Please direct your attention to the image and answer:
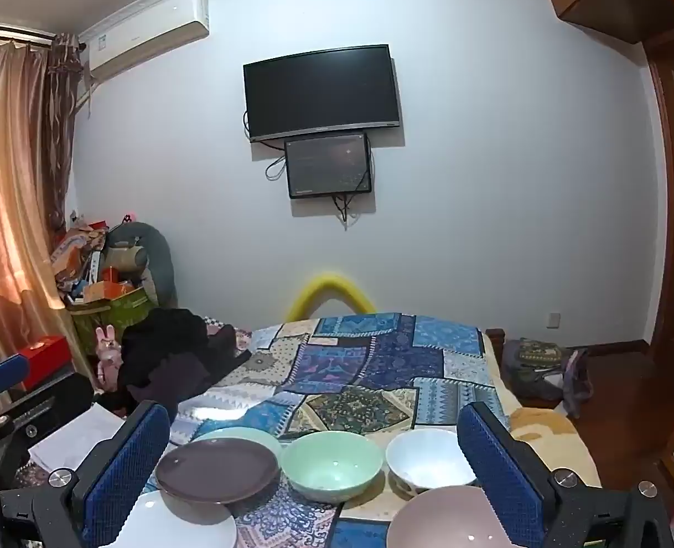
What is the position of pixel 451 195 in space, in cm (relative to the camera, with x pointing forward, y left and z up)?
(157.6, -55.8, 39.1)

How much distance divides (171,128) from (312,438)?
1.828 meters

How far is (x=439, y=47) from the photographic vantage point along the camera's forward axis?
1.397 meters

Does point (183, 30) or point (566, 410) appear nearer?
point (566, 410)

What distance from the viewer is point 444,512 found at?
31.5cm

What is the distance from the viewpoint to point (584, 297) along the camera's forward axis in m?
1.596

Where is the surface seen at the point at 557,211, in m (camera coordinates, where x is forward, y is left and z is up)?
(1.515, -1.160, 0.357)

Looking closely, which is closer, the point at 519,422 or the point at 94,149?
the point at 519,422

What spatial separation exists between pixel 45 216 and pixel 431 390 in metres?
2.251

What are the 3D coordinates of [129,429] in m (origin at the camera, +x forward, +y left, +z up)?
(0.075, 0.058, -0.042)

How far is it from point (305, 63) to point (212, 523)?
5.715ft

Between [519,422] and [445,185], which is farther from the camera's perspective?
[445,185]

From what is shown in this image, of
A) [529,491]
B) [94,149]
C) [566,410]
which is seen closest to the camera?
[529,491]

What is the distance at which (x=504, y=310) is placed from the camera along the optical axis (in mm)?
1672

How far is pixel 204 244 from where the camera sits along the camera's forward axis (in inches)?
70.04

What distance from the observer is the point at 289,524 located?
0.341 meters

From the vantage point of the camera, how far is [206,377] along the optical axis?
0.843 m

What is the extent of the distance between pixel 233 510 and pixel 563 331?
194.9 centimetres

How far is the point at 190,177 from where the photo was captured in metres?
1.702

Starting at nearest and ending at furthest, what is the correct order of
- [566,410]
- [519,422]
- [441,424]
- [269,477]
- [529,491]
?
1. [529,491]
2. [269,477]
3. [519,422]
4. [441,424]
5. [566,410]

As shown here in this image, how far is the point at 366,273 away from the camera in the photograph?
171.5cm

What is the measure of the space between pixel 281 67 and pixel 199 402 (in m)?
1.511

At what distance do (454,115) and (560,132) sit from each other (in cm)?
60.6
